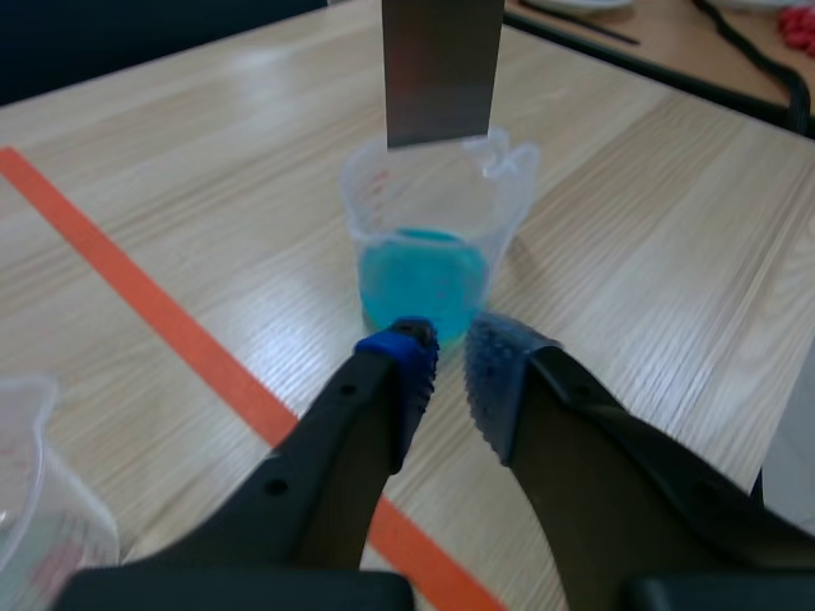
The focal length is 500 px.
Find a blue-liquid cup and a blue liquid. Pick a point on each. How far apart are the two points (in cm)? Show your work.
Blue-liquid cup: at (437, 210), depth ≈ 31.4 cm
Blue liquid: at (431, 274), depth ≈ 24.7 cm
Offset in the image plane ≈ 4.6 cm
Depth offset = 31.4 - 24.7 = 6.7 cm
Total distance = √(offset in the image plane² + depth offset²) = √(4.6² + 6.7²) = 8.1 cm
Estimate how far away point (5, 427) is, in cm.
17.7
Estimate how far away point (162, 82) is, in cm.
46.6
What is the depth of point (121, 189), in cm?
36.3
